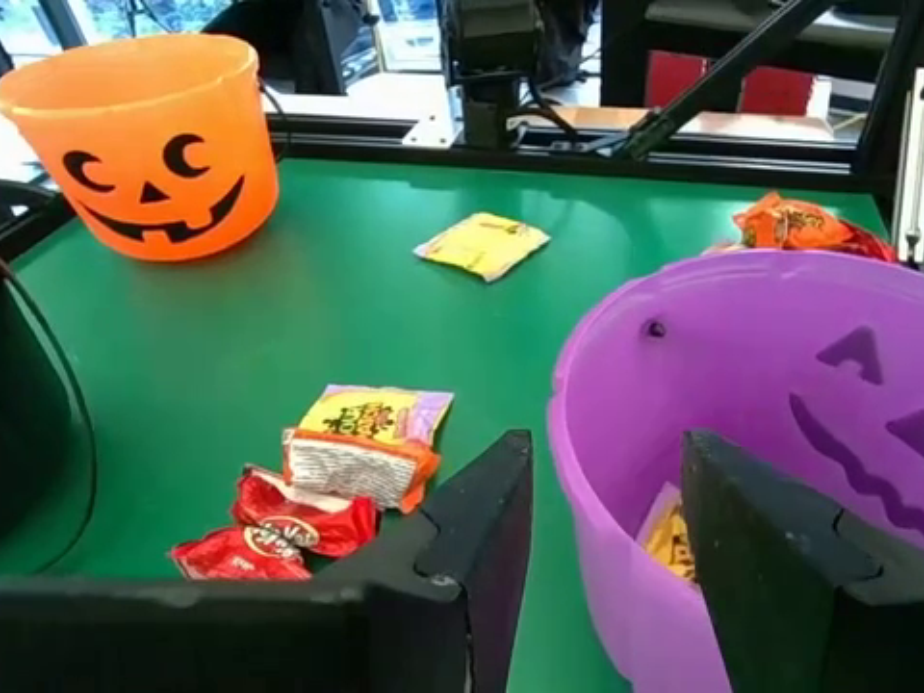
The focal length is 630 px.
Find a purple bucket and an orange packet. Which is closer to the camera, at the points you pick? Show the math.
Purple bucket: pixel (899, 393), depth ~ 26.5 cm
Orange packet: pixel (343, 464), depth ~ 31.7 cm
Comparison: 26.5 < 31.7
Closer to the camera: purple bucket
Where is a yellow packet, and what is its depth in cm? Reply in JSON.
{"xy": [489, 241], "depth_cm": 50.4}
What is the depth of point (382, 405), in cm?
36.6
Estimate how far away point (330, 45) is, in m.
2.044
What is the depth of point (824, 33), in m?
0.704
